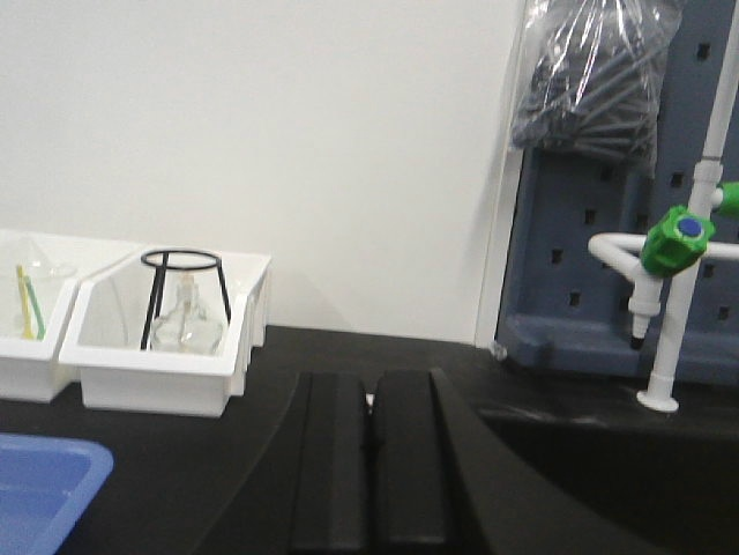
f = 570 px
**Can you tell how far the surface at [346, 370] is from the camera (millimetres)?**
682 mm

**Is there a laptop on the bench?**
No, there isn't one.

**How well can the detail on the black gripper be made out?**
The gripper is very dark, so little detail shows on it.

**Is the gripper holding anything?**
No, the dark gripper doesn't appear to be holding anything.

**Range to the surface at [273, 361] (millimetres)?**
688 mm

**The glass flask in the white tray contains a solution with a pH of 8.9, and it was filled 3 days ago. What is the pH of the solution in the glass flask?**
The solution in the flask has a pH of 8.9.

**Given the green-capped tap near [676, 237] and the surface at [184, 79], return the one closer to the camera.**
The green-capped tap near [676, 237]

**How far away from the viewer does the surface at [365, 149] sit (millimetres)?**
760 mm

